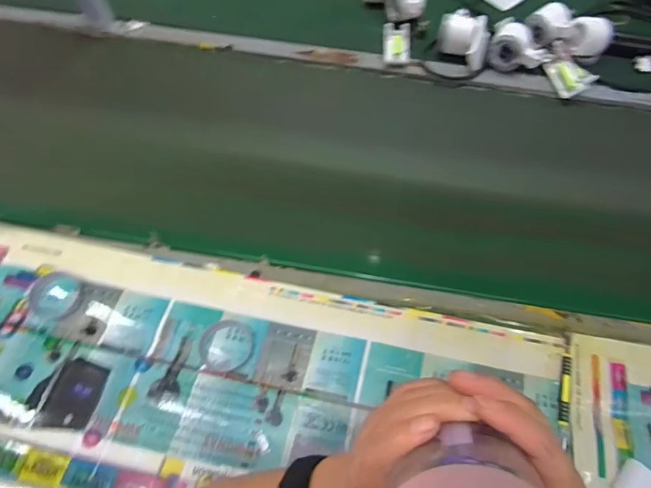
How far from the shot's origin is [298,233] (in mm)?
824

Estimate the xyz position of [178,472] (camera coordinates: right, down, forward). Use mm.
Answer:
(-146, 231, 440)

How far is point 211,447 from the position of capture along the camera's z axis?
17.84 inches

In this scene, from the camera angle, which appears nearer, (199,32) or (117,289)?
(117,289)

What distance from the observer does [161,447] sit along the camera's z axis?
45.4 cm

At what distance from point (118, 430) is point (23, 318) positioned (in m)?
0.190

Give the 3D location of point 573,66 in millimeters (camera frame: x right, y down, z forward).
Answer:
(423, -302, 708)

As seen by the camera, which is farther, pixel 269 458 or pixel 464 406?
pixel 269 458

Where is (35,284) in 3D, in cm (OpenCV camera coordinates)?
(-34.7, 5.1, 55.9)

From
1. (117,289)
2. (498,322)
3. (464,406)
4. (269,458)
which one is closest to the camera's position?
(464,406)

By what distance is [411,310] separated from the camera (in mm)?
509

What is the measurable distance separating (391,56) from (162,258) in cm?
50.7

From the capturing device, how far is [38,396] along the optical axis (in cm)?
49.4

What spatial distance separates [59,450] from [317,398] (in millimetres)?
265

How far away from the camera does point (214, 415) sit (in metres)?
0.469

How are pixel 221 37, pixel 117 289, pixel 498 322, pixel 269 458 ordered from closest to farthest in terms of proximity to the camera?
pixel 269 458
pixel 498 322
pixel 117 289
pixel 221 37

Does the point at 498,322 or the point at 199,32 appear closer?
the point at 498,322

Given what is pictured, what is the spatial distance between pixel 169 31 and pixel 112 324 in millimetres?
570

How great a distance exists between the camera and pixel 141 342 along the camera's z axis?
521 mm

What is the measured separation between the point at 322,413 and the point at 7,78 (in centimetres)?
95.5

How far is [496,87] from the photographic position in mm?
724

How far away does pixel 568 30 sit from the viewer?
71.0 cm

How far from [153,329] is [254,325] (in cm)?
11.9
